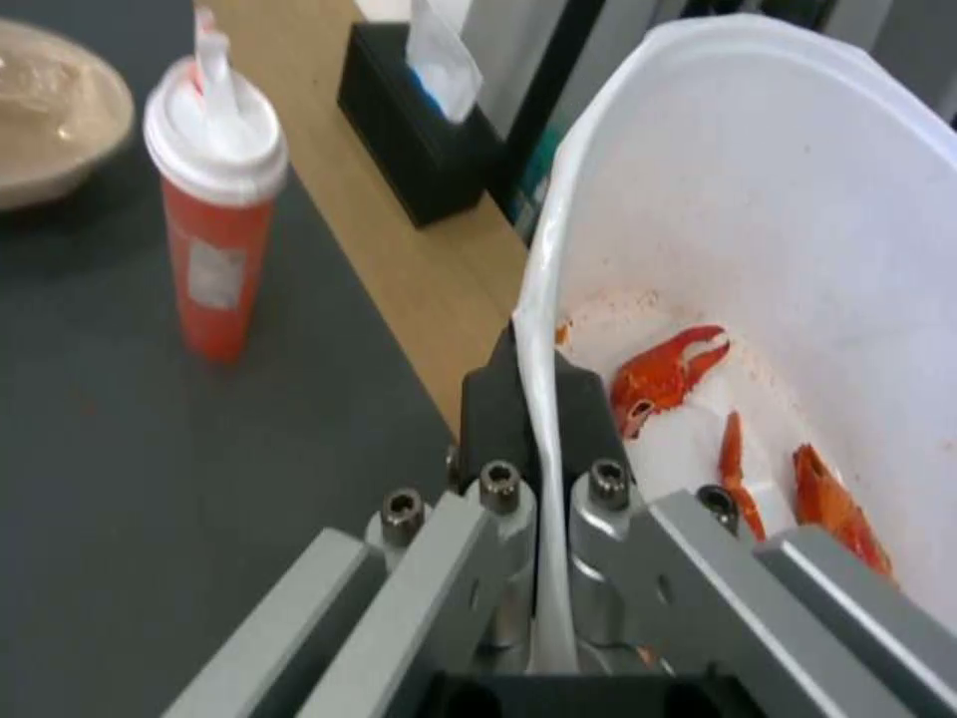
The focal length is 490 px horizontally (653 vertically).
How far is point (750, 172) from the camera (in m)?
0.182
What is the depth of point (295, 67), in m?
0.691
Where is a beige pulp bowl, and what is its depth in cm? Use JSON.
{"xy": [65, 101], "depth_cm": 46.0}
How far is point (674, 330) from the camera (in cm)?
21.5
